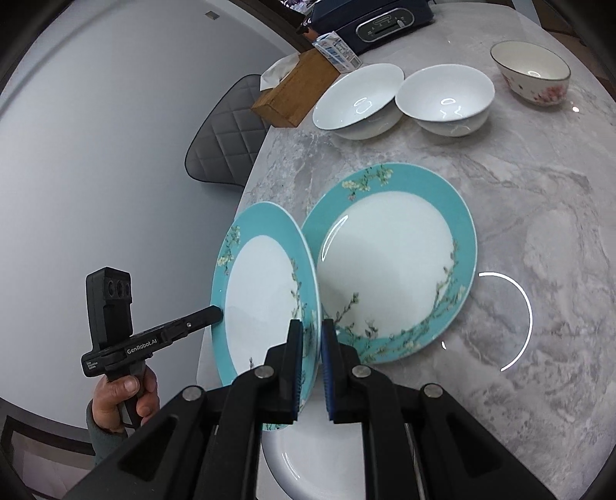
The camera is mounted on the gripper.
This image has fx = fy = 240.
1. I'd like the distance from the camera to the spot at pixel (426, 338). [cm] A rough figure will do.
16 cm.
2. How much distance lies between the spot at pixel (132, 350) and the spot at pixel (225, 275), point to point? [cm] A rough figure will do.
13 cm.
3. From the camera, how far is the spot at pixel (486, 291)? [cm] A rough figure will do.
16 cm.
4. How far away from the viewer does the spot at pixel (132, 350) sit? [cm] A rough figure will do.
16 cm.
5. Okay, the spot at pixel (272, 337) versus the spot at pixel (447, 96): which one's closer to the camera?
The spot at pixel (272, 337).
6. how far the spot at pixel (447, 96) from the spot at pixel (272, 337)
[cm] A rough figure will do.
36 cm.
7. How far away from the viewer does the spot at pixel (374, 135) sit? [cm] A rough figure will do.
28 cm.
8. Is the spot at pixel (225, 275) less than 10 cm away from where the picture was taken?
No.
